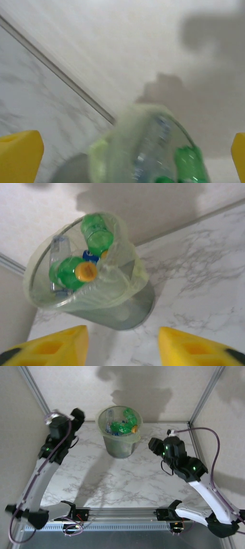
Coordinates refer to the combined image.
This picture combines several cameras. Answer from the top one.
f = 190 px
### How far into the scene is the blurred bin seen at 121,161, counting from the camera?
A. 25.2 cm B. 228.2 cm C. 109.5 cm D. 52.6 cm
A

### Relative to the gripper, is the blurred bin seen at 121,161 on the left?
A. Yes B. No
A

